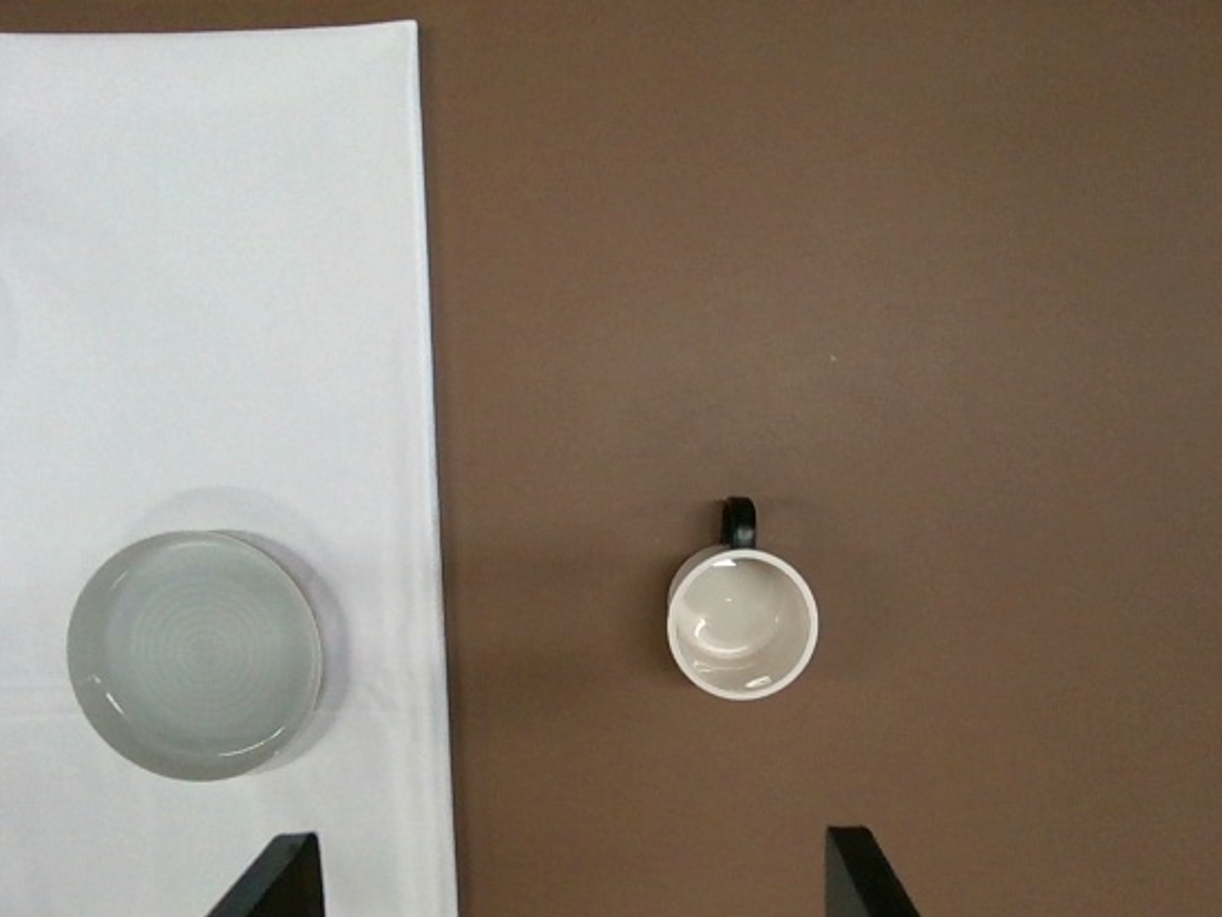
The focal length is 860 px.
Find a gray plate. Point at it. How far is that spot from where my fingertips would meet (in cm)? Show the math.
Where the fingertips would meet: pixel (574, 845), depth ≈ 16.4 cm
Gray plate: pixel (195, 655), depth ≈ 61.8 cm
Ahead = object depth - fingertip depth = 61.8 - 16.4 = 45.4 cm
Right of the fingertips ≈ -30.6 cm
Down from the fingertips ≈ 2.9 cm
Distance = √(ahead² + right² + down²) = √(45.4² + (-30.6)² + 2.9²) = 54.8 cm
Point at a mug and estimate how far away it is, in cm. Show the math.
Pixel: (739, 624)
Edge pixels: (696, 556), (783, 686)
Size in pixels = √((783 - 696)² + (686 - 556)²) = 156 px
Actual size ≈ 10.3 cm
Distance = focal length × actual size / size in pixels = 860 × 10.3 / 156 = 56.8 cm
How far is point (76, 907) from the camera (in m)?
0.641
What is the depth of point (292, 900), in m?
0.136
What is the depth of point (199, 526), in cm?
61.6
